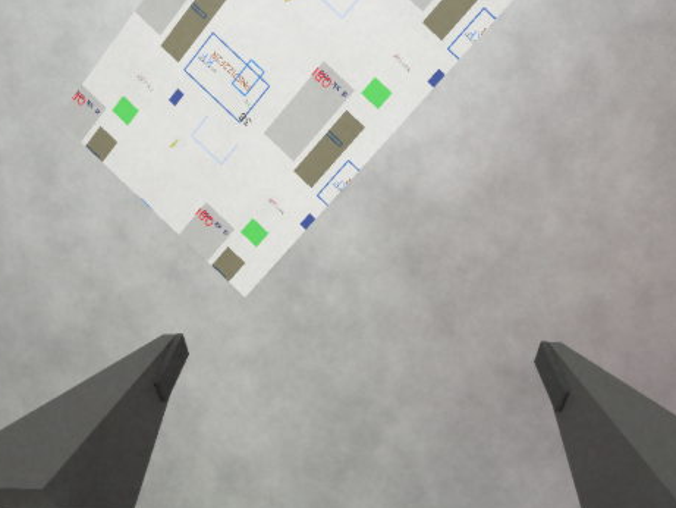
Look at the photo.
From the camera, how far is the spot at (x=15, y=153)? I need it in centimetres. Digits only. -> 36.3
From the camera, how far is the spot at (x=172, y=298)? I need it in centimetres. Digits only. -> 35.6
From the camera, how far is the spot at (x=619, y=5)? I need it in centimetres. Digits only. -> 28.1
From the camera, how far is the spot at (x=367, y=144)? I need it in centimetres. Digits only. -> 31.7
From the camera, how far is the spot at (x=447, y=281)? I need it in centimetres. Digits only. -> 31.9
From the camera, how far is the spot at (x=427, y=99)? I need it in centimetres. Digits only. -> 30.7
